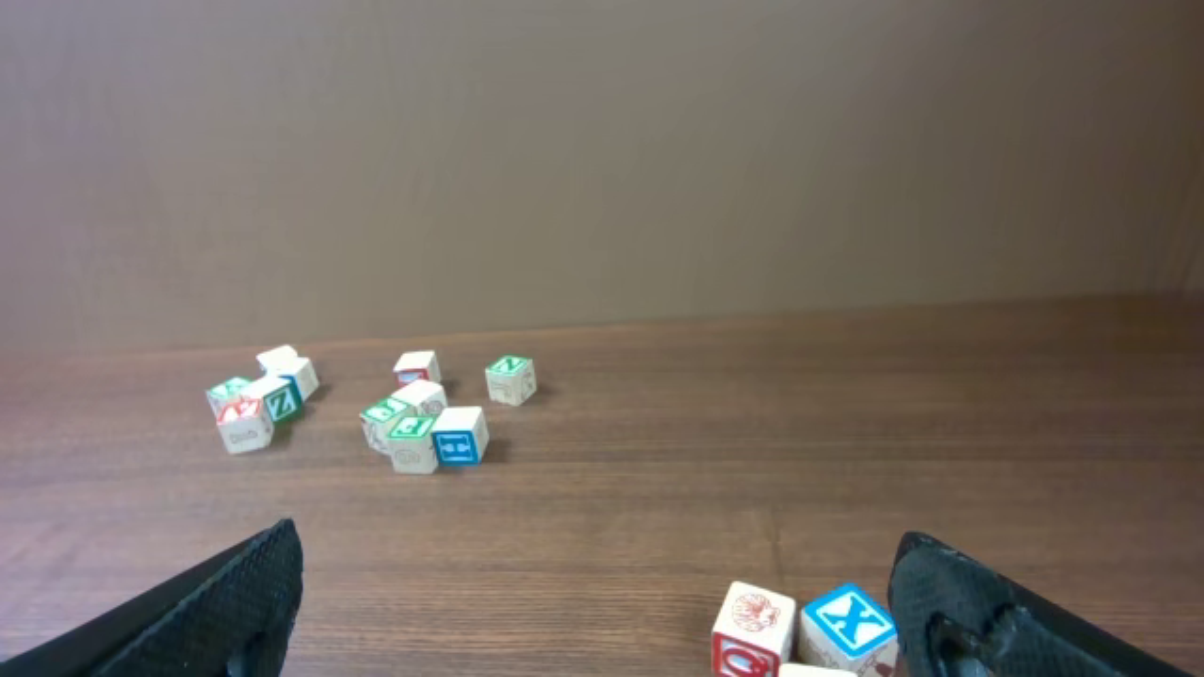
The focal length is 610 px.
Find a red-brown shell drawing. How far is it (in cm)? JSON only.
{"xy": [755, 614], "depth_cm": 26.7}
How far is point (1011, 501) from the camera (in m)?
0.354
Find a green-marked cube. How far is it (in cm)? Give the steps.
Pixel: (382, 414)
Edges: (368, 444), (394, 398)
Span in the image = sqrt((394 - 368)^2 + (444 - 398)^2) = 53 px
Actual span ≈ 3.8 cm
Depth = focal length * actual span / span in the image = 610 * 3.8 / 53 = 43.7 cm
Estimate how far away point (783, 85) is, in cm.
52.8
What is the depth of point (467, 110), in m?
0.549
